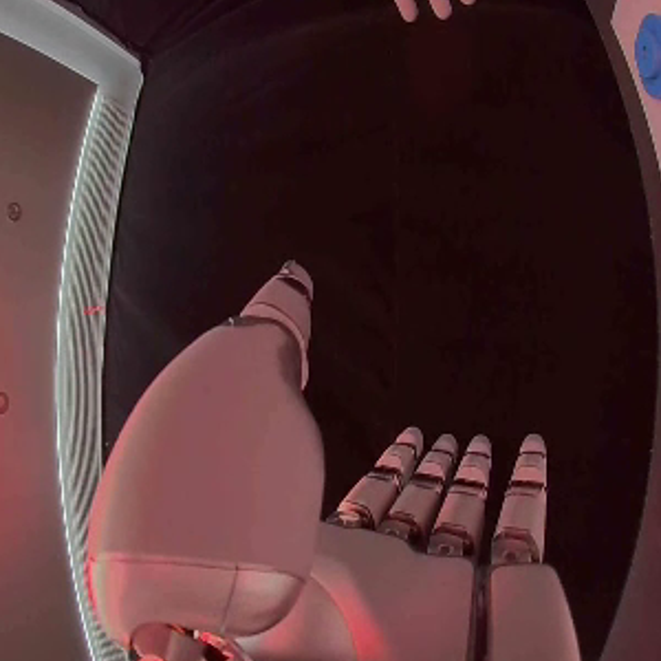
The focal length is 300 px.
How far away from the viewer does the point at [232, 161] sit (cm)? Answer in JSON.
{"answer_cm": 73}

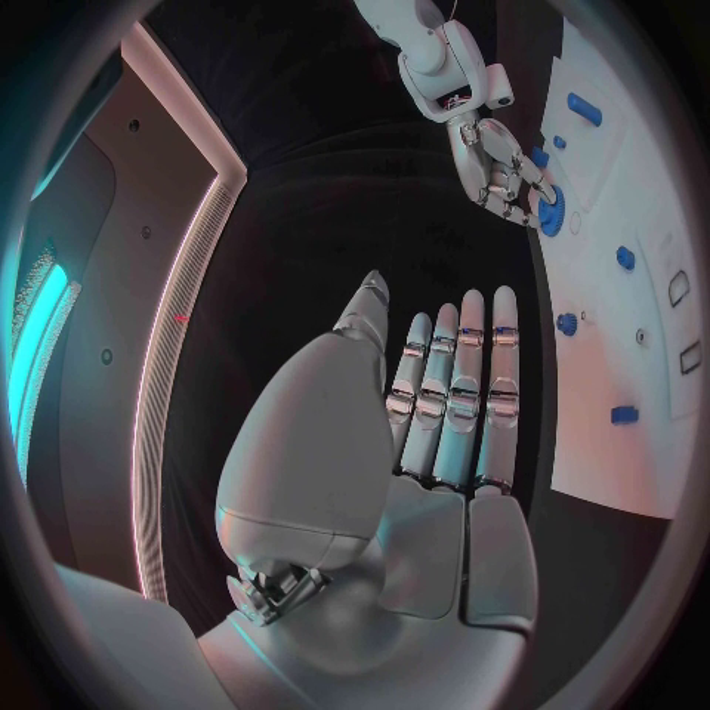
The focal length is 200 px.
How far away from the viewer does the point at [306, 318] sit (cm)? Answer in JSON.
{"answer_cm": 65}

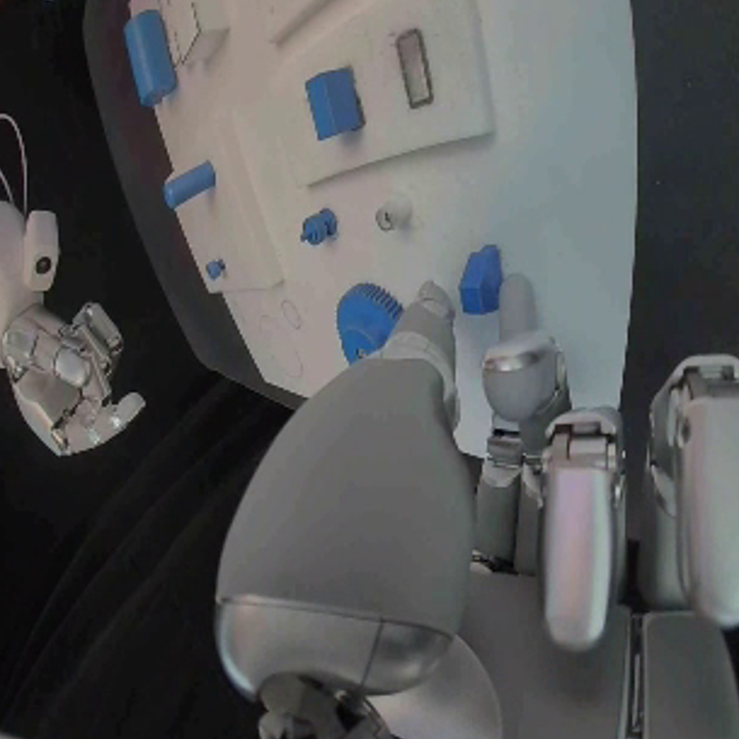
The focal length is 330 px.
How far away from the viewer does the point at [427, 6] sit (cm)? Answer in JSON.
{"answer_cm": 10}

